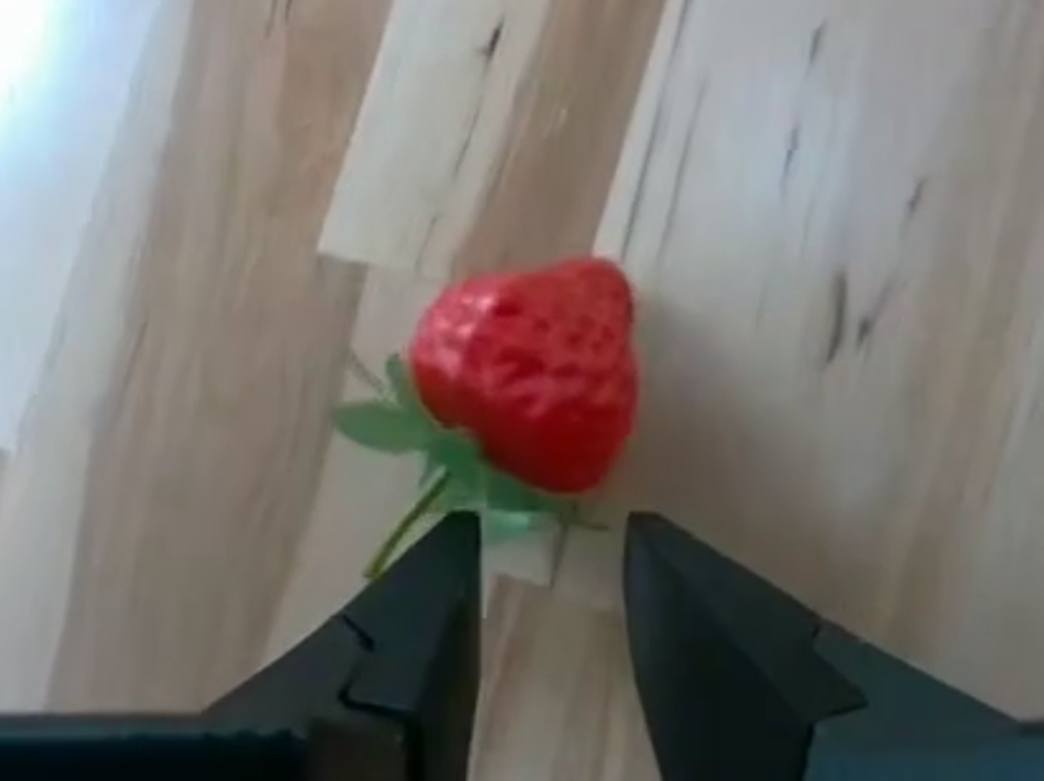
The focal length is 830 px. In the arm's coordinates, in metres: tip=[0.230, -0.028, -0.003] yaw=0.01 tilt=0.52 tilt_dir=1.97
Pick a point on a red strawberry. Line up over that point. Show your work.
Red strawberry: at (528, 372)
Spot straight below the gripper: (571, 556)
Gap right in the picture: about -0.002 m
Gap up in the picture: about 0.021 m
Picture right, in the arm's axes = (cos(yaw), sin(yaw)) = (cos(0.01), sin(0.01)) = (1.000, 0.010)
Picture up, in the arm's axes = (-sin(yaw), cos(yaw)) = (-0.010, 1.000)
Move = gap right * picture right + gap up * picture up = -0.002 * (1.000, 0.010) + 0.021 * (-0.010, 1.000) = (-0.002, 0.021) m
Target = tip + move = (0.230, -0.028) + (-0.002, 0.021) = (0.228, -0.007) m
Length of the move = sqrt((-0.002)^2 + 0.021^2) = 0.021 m
Lined up already (within 0.02 m)? 0.021 >= 0.02, so no
